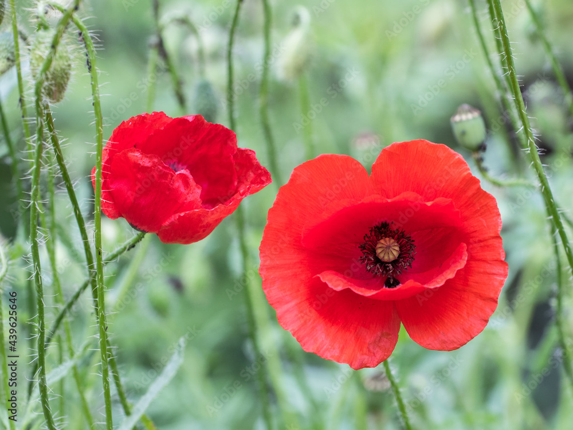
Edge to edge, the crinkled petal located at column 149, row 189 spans 2.8 centimetres.
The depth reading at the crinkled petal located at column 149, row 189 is 24.5 centimetres.
